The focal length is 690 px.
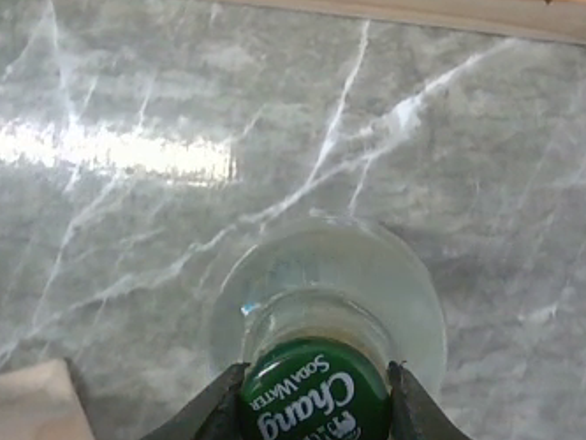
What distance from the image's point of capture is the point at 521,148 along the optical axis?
292mm

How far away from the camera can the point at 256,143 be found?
0.30 meters

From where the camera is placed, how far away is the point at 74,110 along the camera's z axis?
30.8 centimetres

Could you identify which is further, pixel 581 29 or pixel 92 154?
pixel 92 154

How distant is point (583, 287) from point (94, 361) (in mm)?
217

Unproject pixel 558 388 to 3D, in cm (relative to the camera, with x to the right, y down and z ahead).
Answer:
(11.7, 7.4, 29.1)

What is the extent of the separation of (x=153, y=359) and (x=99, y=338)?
2.6 cm

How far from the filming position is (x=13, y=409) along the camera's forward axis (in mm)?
294

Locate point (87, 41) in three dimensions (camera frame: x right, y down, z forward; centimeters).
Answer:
(-8.6, -7.4, 30.7)

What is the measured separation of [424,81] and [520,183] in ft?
0.19

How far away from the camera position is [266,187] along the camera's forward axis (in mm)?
301

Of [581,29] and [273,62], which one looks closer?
[581,29]

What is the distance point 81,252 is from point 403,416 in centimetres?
22.6

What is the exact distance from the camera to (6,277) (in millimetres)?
312

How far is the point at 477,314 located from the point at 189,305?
12.6 cm

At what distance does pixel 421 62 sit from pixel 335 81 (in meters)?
0.04

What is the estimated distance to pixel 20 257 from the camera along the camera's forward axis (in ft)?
1.02

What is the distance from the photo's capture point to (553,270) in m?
0.29

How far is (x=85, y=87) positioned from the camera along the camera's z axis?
0.31 meters

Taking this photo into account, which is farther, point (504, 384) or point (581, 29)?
point (504, 384)

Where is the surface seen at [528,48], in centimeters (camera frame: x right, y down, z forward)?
(9.9, -7.1, 29.2)
